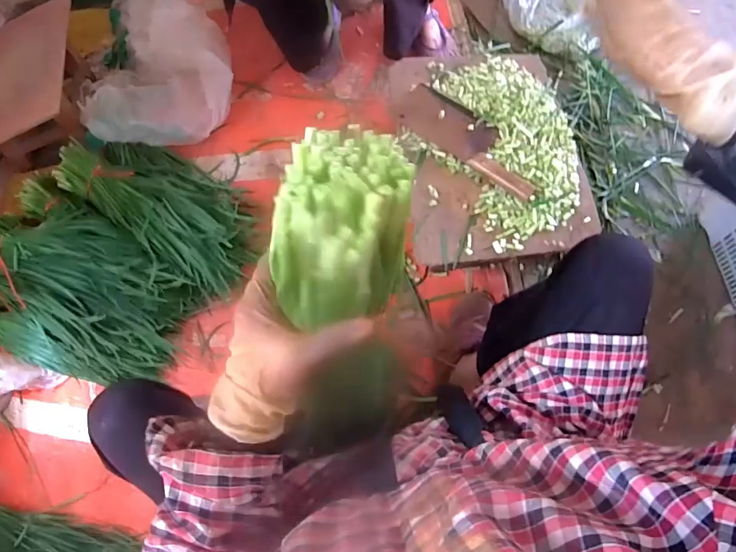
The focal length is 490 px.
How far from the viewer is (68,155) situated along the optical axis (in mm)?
886

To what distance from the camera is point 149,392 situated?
44.4 cm

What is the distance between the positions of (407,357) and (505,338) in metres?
0.26

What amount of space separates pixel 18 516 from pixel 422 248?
0.92 meters

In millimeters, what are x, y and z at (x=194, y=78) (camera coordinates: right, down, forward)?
(-372, -416, 949)

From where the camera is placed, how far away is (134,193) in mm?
833

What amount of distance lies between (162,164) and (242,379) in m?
0.74

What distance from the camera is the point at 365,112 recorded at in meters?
1.02

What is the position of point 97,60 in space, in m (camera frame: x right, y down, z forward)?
(-0.733, -0.566, 1.094)

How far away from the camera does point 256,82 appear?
3.487 feet

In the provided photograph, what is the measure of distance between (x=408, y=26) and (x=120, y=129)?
2.124 ft

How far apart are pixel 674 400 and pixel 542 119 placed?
0.62 metres

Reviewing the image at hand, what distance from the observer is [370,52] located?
41.62 inches

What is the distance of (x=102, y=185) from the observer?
0.87 m

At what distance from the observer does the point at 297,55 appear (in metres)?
1.02

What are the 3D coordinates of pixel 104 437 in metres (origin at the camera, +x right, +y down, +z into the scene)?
(-0.254, 0.164, 0.415)

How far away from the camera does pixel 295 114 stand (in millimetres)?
1009
